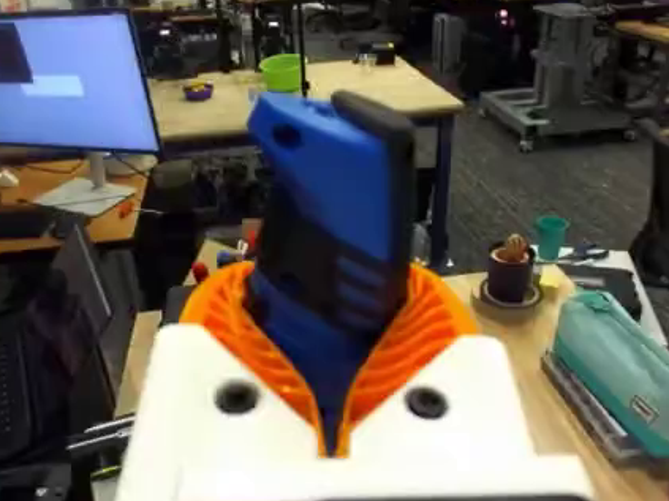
Q1. Could you tell me how far apart pixel x=21, y=217 and pixel x=658, y=103 really are? I need it in cm. Round it. Write numbers in words.
A1. four hundred twenty-nine centimetres

Q2. If you measured from the camera, would pixel x=587, y=109 or pixel x=54, y=114 be closer?
A2. pixel x=54, y=114

Q3. If I'm looking through this camera, how far away is pixel x=658, y=103? I need it in cm. Round it. Write numbers in words.
A3. four hundred twenty-two centimetres

